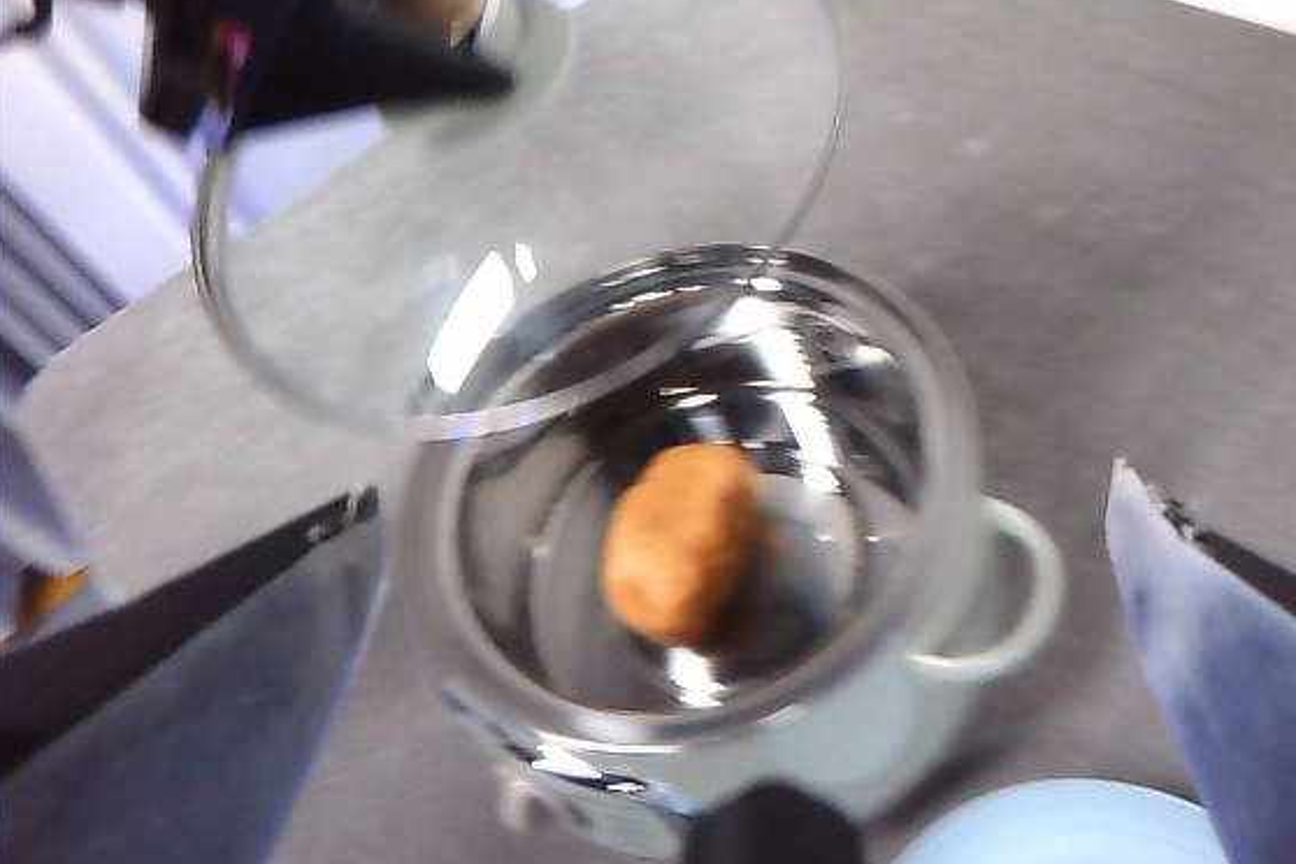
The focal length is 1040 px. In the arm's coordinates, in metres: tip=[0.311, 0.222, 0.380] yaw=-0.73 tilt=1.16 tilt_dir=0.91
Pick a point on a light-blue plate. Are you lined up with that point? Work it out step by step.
Light-blue plate: pixel (1046, 825)
Spot straight below the gripper: below the picture
Error right in the picture ≈ 0.064 m
Error up in the picture ≈ 0.074 m
Picture right, in the arm's axes = (cos(yaw), sin(yaw)) = (cos(-0.73), sin(-0.73)) = (0.745, -0.667)
Picture up, in the arm's axes = (-sin(yaw), cos(yaw)) = (0.667, 0.745)
Move = error right × picture right + error up × picture up = 0.064 × (0.745, -0.667) + 0.074 × (0.667, 0.745) = (0.097, 0.012) m
New position = tip + move = (0.311, 0.222) + (0.097, 0.012) = (0.408, 0.234) m
Distance to move = √(0.097² + 0.012²) = 0.098 m
Lined up (within 0.02 m)? 0.098 ≥ 0.02, so no
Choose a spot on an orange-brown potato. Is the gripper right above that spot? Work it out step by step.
Orange-brown potato: pixel (684, 526)
Spot straight below the gripper: below the picture
Error right in the picture ≈ -0.069 m
Error up in the picture ≈ 0.167 m
Picture right, in the arm's axes = (cos(yaw), sin(yaw)) = (cos(-0.73), sin(-0.73)) = (0.745, -0.667)
Picture up, in the arm's axes = (-sin(yaw), cos(yaw)) = (0.667, 0.745)
Move = error right × picture right + error up × picture up = -0.069 × (0.745, -0.667) + 0.167 × (0.667, 0.745) = (0.060, 0.170) m
New position = tip + move = (0.311, 0.222) + (0.060, 0.170) = (0.371, 0.392) m
Distance to move = √(0.060² + 0.170²) = 0.180 m
Lined up (within 0.02 m)? 0.180 ≥ 0.02, so no
